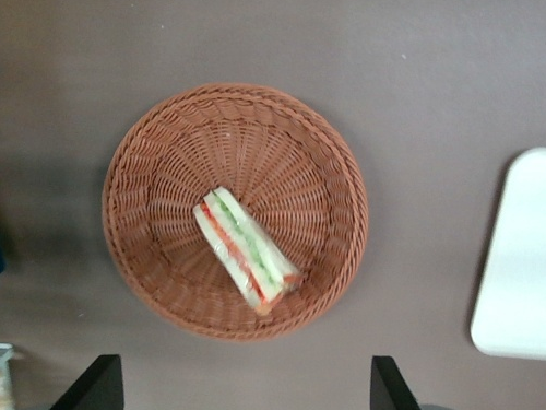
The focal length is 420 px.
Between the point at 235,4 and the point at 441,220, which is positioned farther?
the point at 441,220

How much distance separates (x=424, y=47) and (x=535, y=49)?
12.1cm

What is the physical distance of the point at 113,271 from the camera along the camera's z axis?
54.6 centimetres

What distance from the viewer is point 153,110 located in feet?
1.454

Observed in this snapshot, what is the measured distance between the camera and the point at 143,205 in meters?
0.507

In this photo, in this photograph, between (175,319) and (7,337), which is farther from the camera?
(7,337)

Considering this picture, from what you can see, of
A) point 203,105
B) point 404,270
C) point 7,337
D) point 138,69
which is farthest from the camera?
point 7,337

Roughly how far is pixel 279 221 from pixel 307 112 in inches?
5.34

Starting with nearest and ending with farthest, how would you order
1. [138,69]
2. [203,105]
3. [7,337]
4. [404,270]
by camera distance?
1. [203,105]
2. [138,69]
3. [404,270]
4. [7,337]

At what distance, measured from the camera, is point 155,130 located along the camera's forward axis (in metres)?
0.458

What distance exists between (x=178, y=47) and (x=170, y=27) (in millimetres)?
21

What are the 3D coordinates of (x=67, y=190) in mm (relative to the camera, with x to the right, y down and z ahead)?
(-252, -17, 523)

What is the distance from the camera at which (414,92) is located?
0.477 m

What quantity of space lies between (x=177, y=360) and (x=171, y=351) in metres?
0.015

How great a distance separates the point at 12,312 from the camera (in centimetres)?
56.6

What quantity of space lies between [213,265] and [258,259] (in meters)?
0.113

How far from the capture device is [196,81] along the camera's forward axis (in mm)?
485

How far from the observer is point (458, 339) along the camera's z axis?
1.789ft

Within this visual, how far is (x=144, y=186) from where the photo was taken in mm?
501

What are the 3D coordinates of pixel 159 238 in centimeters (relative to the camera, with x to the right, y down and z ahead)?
(-13.8, 4.2, 52.1)

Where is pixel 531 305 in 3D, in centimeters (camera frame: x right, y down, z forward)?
(32.9, 12.8, 52.4)

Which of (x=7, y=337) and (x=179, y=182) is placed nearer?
(x=179, y=182)

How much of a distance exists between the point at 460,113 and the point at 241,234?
281mm
